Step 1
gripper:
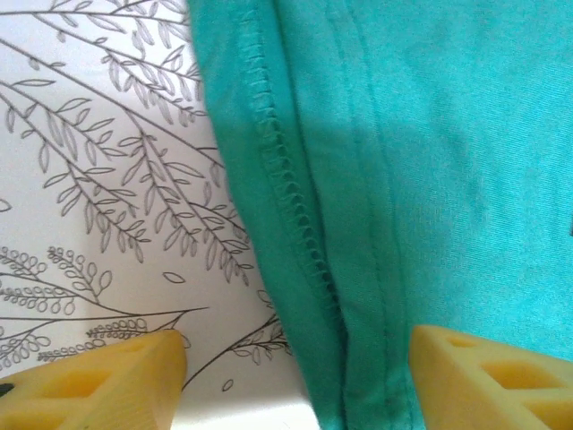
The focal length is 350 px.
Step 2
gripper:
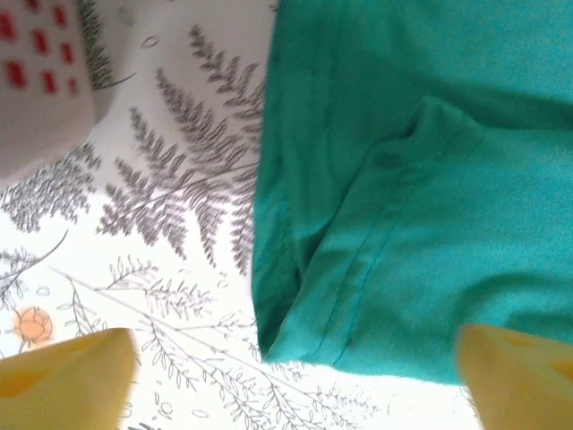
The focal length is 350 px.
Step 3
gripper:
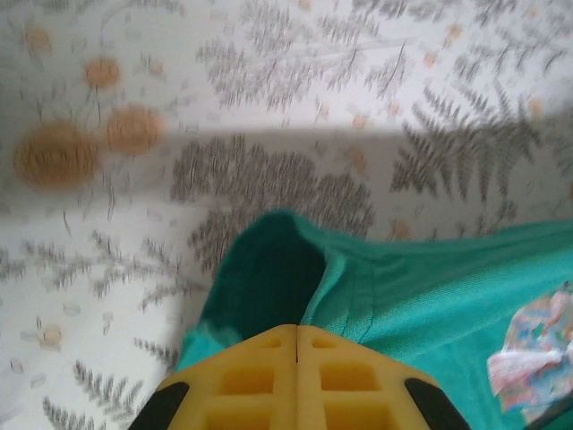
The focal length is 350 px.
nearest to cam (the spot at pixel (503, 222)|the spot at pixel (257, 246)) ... the spot at pixel (257, 246)
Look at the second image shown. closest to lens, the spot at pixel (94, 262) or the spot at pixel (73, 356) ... the spot at pixel (73, 356)
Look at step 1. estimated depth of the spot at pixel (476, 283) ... 9.8 cm
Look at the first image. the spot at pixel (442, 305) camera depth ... 9.8 cm
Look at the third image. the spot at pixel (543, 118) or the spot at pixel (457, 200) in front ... the spot at pixel (457, 200)
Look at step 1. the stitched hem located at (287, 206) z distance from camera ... 9.1 cm
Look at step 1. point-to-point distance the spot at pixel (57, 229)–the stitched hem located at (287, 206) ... 5.9 cm
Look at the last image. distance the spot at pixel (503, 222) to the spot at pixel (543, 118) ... 11.0 cm
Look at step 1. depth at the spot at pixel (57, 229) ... 8.8 cm
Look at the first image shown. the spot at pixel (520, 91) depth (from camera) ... 9.6 cm
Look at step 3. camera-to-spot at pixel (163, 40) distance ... 21.5 cm
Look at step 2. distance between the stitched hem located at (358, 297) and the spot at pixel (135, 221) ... 9.4 cm
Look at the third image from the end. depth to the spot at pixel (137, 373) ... 6.8 cm
